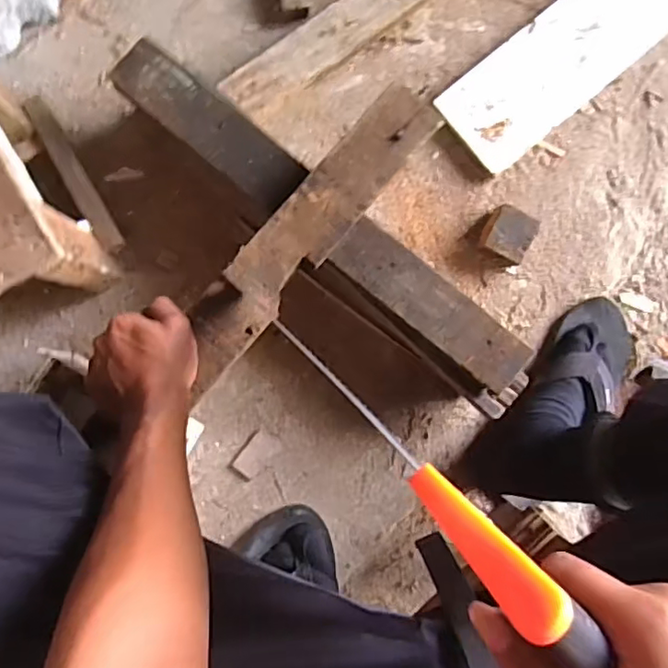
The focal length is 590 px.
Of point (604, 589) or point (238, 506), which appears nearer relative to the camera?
point (604, 589)

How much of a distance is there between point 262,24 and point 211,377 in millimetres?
450

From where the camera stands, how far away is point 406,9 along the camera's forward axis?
69.2 centimetres

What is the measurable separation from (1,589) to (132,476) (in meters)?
0.100

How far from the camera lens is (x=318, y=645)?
0.401 m

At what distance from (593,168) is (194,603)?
0.678 meters

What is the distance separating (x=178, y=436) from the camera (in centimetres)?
45.5

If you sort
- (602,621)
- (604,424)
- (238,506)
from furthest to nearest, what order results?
(238,506) > (604,424) > (602,621)

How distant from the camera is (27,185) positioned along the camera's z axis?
0.473 meters

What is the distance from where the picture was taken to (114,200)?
68.4cm

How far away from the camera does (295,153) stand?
0.705m

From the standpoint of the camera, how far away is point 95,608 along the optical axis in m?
0.313

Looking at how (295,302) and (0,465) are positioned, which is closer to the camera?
(0,465)

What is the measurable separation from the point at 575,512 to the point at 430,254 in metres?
0.377

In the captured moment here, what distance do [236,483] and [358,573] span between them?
7.14 inches

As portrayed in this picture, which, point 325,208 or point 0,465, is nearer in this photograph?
point 0,465

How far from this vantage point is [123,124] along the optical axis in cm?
68.7

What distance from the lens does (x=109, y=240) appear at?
2.108 feet

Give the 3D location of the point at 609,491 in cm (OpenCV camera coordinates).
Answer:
(25.2, 14.4, 53.6)

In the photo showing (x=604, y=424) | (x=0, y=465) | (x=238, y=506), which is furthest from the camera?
(x=238, y=506)

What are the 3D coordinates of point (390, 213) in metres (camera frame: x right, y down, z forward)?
(0.069, -0.146, 0.714)

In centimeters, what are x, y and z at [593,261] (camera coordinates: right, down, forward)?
(33.1, -9.2, 74.3)

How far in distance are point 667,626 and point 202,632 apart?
0.239 meters
